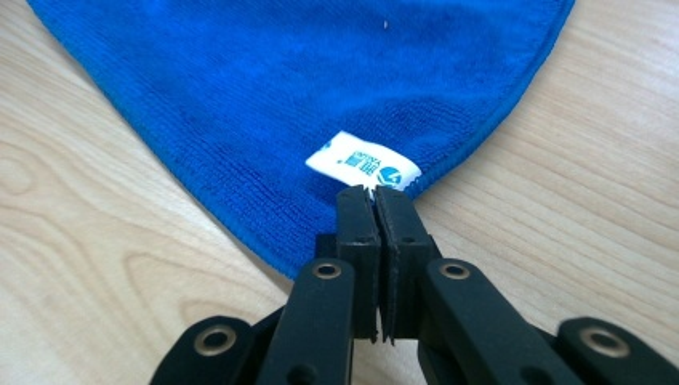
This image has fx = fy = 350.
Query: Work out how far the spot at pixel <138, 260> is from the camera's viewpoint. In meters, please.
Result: Approximately 0.122 m
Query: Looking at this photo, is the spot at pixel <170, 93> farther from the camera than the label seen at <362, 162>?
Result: Yes
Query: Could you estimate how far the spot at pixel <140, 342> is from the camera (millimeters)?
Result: Approximately 109 mm
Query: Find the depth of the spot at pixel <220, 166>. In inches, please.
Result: Approximately 4.6 in
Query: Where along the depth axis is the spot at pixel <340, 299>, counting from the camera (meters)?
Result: Approximately 0.061 m
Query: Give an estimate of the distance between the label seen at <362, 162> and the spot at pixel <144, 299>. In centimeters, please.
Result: Approximately 8.6 cm
